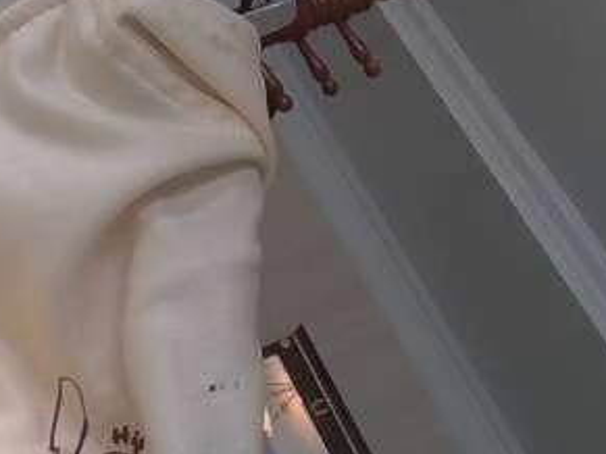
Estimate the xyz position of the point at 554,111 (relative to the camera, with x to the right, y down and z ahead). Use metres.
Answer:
(0.811, -0.368, 2.934)

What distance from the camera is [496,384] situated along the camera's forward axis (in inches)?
141.77

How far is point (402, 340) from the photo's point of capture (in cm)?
382.1

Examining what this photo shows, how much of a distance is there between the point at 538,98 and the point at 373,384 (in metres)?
1.410

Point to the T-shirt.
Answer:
(63, 238)

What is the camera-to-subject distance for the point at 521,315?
10.721ft

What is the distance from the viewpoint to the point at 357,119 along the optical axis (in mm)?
3955

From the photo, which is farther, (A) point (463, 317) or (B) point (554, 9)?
(A) point (463, 317)

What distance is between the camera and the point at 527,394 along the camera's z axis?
340.5cm

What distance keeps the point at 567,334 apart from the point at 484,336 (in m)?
0.561

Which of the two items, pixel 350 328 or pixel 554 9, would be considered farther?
pixel 350 328

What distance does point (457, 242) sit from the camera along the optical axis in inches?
138.62

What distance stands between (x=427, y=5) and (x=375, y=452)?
182.5cm

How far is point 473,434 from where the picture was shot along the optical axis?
11.988 ft

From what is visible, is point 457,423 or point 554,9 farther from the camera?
point 457,423

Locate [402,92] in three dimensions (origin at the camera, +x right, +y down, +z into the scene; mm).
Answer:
(387, -533, 3513)

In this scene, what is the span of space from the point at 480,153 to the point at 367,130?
33.20 inches

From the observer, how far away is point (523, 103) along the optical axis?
3065mm
